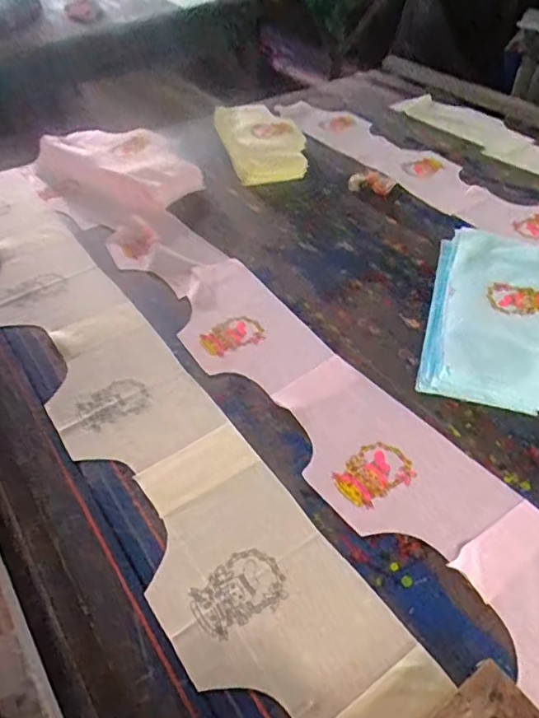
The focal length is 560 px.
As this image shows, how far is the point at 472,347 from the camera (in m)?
0.660

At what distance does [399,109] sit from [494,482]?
0.948 metres

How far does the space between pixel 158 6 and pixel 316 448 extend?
1438 mm

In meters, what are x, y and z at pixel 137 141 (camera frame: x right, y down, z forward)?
(-0.239, -0.395, 1.008)

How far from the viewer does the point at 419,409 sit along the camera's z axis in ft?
2.122

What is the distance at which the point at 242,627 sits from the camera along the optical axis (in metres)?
0.478

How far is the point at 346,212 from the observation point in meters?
0.921

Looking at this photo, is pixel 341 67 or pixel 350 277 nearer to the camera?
pixel 350 277

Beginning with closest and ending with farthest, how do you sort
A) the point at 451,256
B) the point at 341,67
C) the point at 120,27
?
the point at 451,256 < the point at 120,27 < the point at 341,67

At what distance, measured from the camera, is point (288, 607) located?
49.1 centimetres

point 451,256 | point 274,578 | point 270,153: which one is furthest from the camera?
point 270,153

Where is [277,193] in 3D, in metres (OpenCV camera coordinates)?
(0.014, -0.294, 0.986)

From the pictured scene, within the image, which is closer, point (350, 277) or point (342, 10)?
point (350, 277)

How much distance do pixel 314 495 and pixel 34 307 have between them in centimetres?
47.6

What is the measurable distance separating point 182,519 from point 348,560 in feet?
0.542

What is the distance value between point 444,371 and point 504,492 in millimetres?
149

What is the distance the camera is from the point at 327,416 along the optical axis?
639mm

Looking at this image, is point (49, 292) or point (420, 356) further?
point (49, 292)

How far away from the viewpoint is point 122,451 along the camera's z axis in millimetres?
611

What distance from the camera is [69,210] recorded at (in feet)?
3.035

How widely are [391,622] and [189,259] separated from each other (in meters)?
0.562

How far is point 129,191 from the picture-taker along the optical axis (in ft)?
2.936

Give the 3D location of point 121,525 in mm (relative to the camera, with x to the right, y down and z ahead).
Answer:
(-147, 166, 552)
